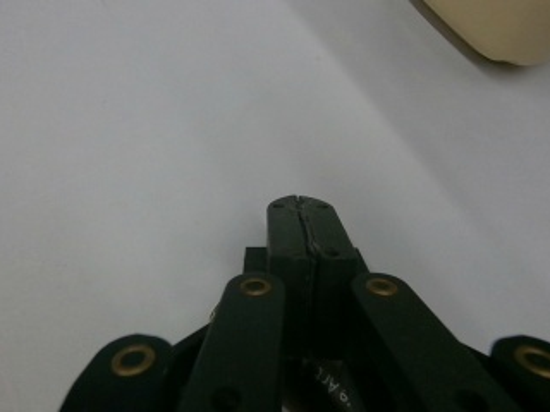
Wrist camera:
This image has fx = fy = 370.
Pixel (215, 90) is how far from pixel (476, 163) in inches?
3.9 inches.

Please tell me the depth of pixel (543, 220) as seen from the camera. Measure in inches.
5.2 inches.

Give me the range from the camera to pixel (88, 294). Measure in inches.
4.4 inches.

